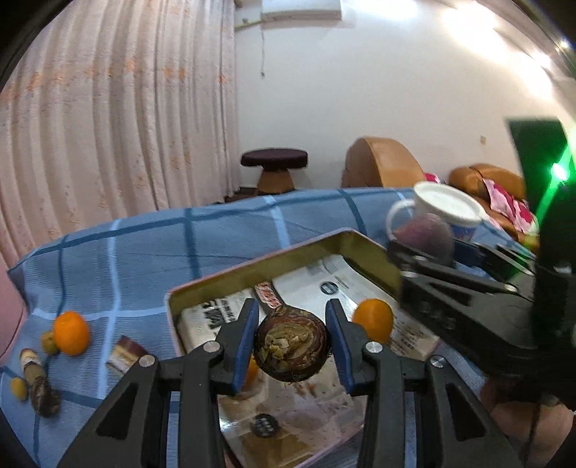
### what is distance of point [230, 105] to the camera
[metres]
1.880m

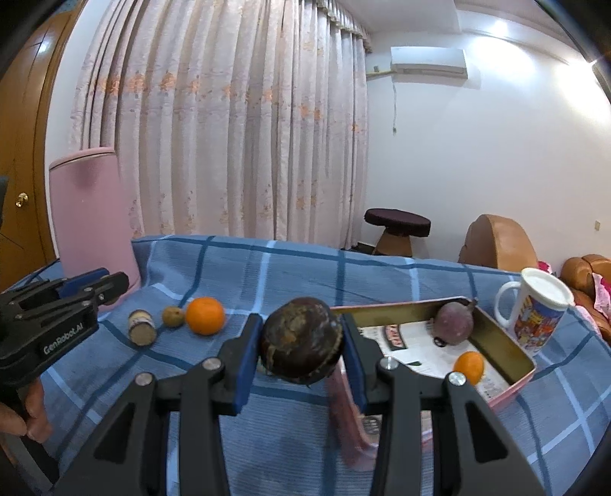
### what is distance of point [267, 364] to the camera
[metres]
0.100m

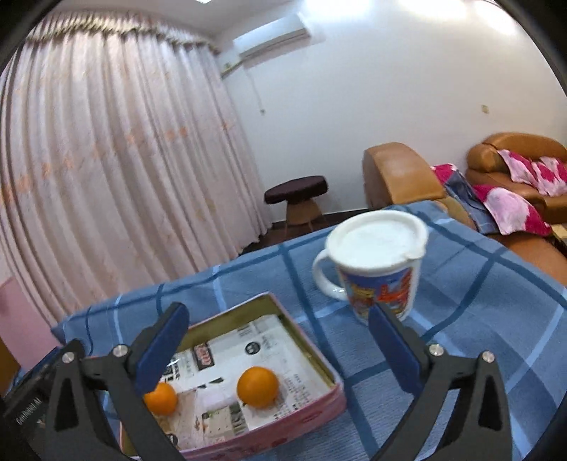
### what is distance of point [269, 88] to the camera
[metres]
1.973m

